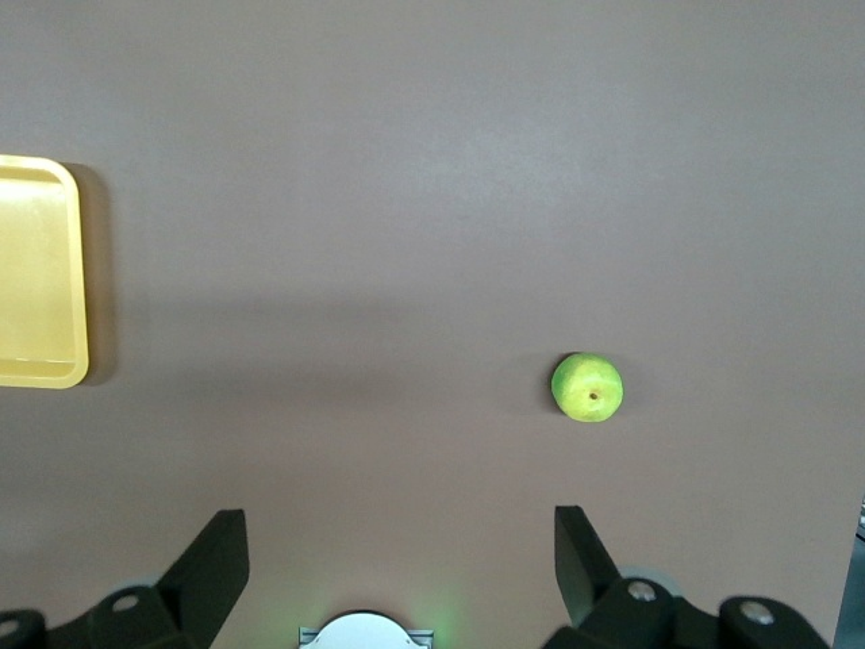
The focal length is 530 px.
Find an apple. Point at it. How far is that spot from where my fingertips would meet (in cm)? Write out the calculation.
Where the fingertips would meet: pixel (401, 517), depth: about 16.4 cm
Apple: pixel (585, 387), depth: about 60.6 cm
Forward = object depth - fingertip depth = 60.6 - 16.4 = 44.2 cm
Right of the fingertips: about 18.5 cm
Down from the fingertips: about 1.1 cm
Total distance = sqrt(forward^2 + right^2 + down^2) = sqrt(44.2^2 + 18.5^2 + 1.1^2) = 47.9 cm
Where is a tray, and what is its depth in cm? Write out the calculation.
Location: (60, 269)
Edges: (45, 158), (45, 387)
Apparent size = 387 - 158 = 229 px
Real size: about 26.4 cm
Distance = focal length * real size / apparent size = 530 * 26.4 / 229 = 61.1 cm
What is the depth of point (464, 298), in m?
0.644
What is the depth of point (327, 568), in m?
0.713
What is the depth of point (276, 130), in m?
0.598
